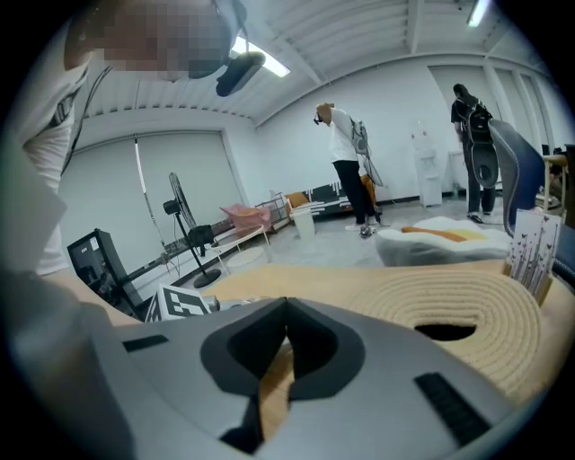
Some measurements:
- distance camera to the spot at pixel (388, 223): 5.2 feet.
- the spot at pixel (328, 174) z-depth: 9.1 feet.
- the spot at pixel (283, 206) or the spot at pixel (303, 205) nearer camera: The spot at pixel (303, 205).
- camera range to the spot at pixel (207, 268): 6.6 feet.
